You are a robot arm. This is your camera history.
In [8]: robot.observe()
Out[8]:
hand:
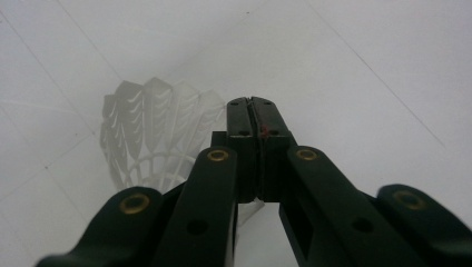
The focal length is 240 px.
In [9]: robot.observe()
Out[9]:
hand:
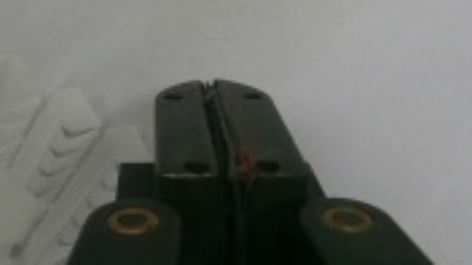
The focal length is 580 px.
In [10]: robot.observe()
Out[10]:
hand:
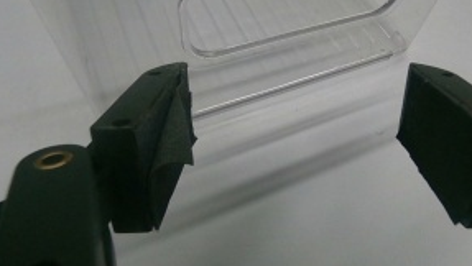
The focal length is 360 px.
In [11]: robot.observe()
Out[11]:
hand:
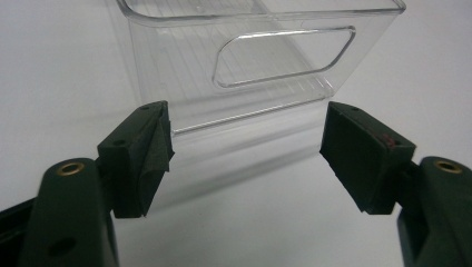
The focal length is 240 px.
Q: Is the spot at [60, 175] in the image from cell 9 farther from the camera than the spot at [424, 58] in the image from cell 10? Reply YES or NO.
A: NO.
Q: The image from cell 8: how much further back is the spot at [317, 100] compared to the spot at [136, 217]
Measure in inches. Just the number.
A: 3.4
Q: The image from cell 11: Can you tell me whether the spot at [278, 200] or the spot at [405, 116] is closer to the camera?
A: spot at [278, 200]
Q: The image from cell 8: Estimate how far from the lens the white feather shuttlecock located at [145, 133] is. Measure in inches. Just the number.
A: 5.0
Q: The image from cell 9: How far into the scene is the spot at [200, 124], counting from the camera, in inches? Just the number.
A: 3.6
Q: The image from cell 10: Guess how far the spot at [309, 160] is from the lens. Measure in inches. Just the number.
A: 5.9
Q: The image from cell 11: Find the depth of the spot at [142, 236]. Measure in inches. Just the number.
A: 4.7
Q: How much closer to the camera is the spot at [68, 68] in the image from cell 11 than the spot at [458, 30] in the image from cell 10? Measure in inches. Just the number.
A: 1.1
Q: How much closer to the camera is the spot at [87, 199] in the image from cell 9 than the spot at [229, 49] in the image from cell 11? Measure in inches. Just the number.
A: 4.5
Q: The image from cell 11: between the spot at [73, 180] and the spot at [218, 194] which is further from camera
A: spot at [218, 194]
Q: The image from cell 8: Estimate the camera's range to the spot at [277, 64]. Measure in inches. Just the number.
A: 5.8
